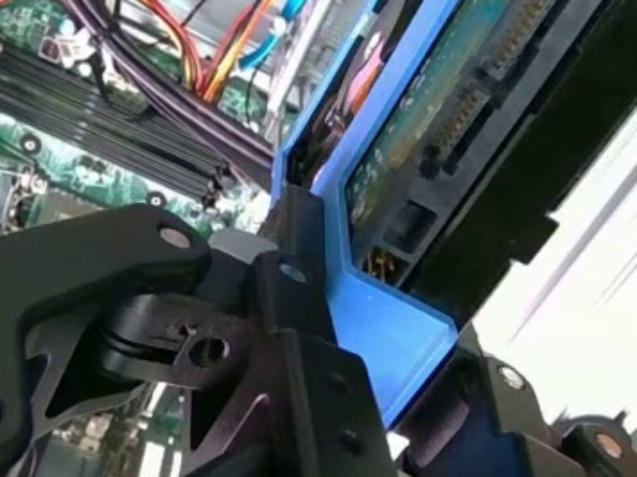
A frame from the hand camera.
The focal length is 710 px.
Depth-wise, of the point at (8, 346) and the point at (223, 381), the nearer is the point at (8, 346).
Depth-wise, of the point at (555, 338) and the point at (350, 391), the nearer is the point at (350, 391).
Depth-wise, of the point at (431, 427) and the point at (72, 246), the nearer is the point at (72, 246).
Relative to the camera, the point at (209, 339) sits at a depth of 111 mm.
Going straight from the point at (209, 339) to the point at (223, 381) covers 7 mm.
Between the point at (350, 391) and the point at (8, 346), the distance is 40 mm.
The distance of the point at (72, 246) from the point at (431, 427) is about 70 mm.
